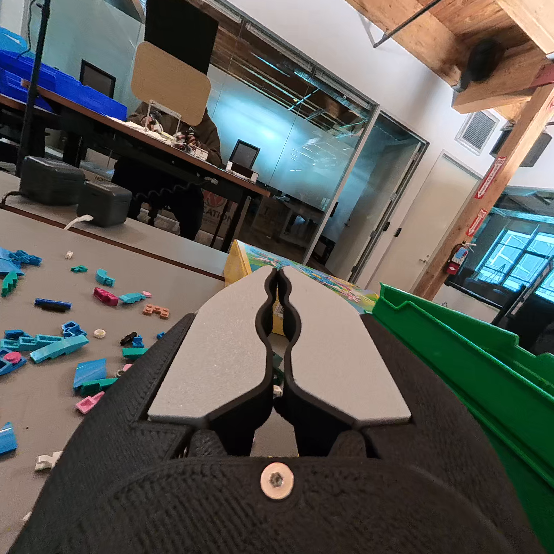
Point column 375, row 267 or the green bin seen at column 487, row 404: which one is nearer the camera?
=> The green bin seen at column 487, row 404
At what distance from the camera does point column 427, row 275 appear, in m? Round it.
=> 3.3m
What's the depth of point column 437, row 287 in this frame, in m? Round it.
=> 3.3m
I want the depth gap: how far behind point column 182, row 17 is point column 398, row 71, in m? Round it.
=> 2.4m
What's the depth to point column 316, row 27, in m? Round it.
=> 3.3m
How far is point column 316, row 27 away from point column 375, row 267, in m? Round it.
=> 3.2m
